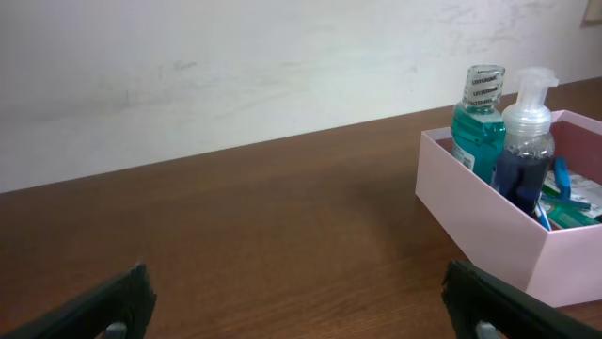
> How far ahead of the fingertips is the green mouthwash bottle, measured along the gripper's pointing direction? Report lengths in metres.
0.209
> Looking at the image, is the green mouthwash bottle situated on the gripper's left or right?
right
